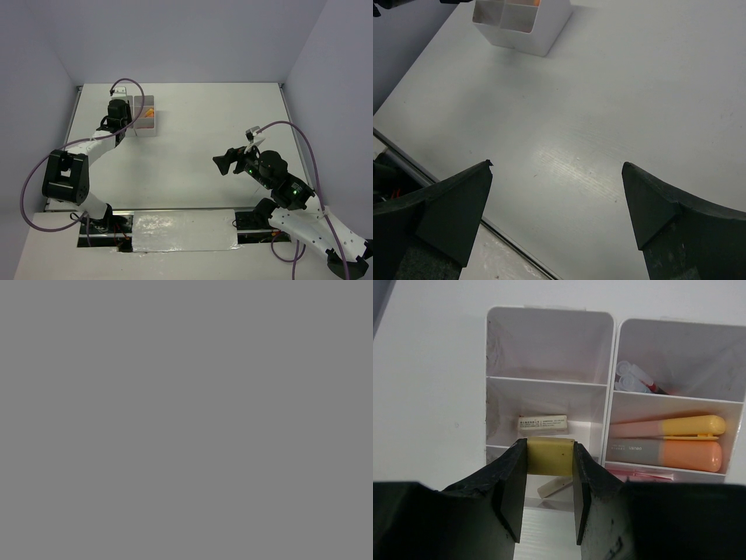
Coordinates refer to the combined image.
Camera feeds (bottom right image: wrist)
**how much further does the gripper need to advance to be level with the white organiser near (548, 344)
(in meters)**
0.099

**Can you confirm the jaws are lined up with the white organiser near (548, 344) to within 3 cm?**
Yep.

